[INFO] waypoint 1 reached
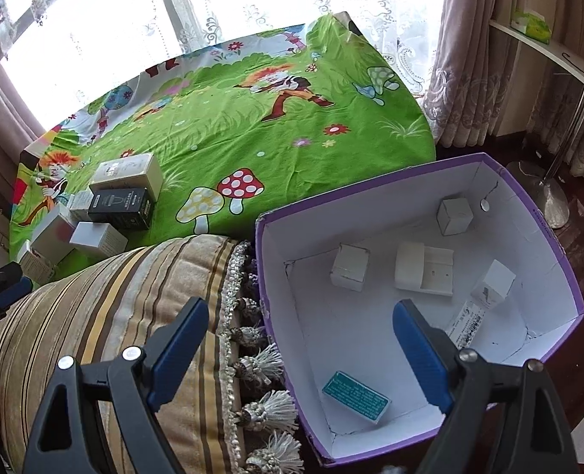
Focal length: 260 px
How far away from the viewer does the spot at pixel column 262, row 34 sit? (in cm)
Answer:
58.4 centimeters
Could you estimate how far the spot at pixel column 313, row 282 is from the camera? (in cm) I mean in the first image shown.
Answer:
33.3 centimeters
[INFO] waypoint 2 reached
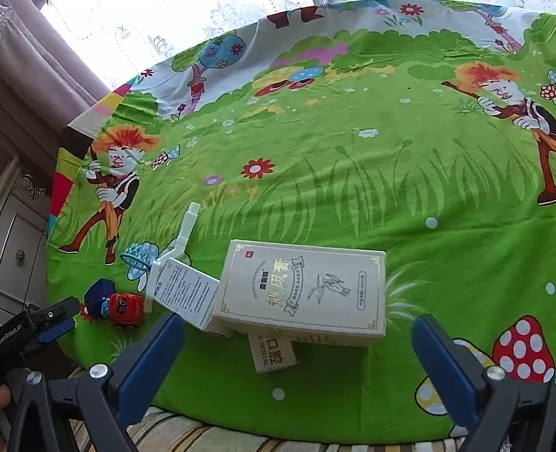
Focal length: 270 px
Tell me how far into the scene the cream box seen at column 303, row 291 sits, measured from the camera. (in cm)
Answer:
14.7 centimeters
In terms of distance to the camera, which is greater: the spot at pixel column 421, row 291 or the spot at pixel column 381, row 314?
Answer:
The spot at pixel column 421, row 291
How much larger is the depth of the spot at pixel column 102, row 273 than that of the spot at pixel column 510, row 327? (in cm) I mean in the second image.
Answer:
19.3 centimeters
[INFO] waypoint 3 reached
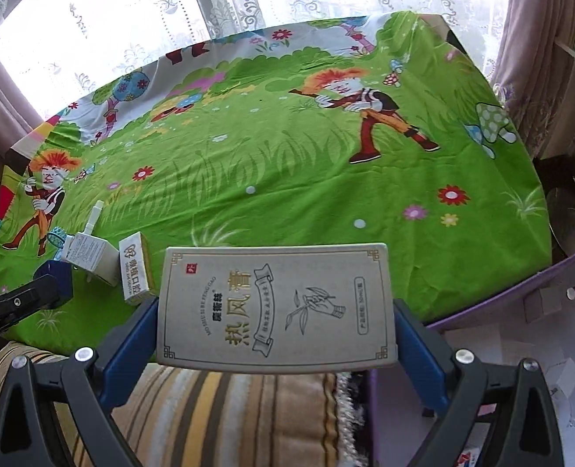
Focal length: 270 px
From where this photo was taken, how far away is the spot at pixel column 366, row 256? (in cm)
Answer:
10.1 centimeters
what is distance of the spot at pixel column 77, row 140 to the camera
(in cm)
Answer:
46.4 centimeters
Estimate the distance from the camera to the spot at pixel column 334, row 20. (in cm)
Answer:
48.2 centimeters
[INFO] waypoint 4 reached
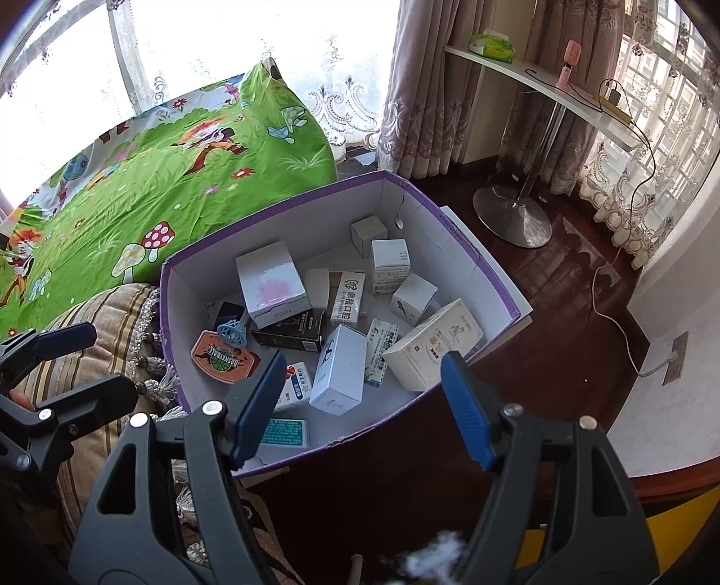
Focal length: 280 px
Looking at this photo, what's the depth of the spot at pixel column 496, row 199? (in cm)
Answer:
124.1 centimeters
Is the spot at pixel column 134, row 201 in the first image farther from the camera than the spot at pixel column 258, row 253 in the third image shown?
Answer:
Yes
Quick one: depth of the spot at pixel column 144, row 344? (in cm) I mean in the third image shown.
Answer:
8.4 centimeters
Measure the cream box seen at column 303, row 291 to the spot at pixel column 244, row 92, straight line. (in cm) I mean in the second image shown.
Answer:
38.2 centimeters
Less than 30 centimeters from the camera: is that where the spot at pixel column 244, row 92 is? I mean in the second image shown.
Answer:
No
